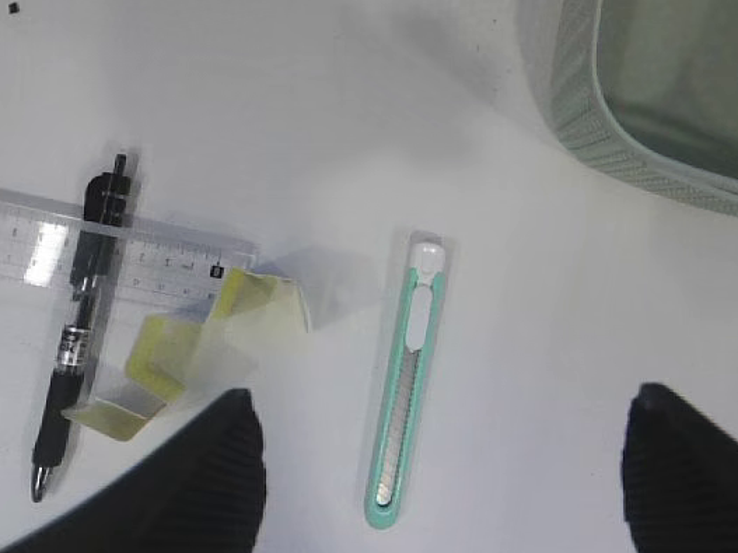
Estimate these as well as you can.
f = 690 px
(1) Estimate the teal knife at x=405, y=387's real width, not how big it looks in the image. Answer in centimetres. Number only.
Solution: 1.8
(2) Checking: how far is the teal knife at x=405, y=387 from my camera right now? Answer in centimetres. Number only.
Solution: 30.7
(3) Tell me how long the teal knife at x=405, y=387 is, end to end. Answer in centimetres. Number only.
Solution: 13.0
